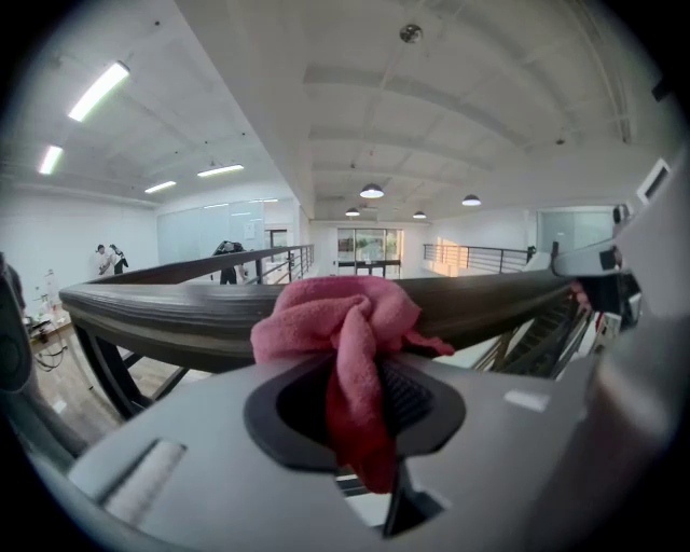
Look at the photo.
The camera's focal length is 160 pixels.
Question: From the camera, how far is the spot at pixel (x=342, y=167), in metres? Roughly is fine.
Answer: The spot at pixel (x=342, y=167) sits about 4.59 m away.

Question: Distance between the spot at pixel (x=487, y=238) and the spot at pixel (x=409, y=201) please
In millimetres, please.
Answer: Estimated: 3991 mm.

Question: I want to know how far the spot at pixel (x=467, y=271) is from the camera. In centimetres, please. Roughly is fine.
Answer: It's about 541 cm away.

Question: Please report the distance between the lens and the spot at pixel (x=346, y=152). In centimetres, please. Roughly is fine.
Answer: Around 390 cm.

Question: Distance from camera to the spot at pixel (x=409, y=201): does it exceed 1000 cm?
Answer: nope

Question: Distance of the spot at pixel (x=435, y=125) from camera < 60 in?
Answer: nope

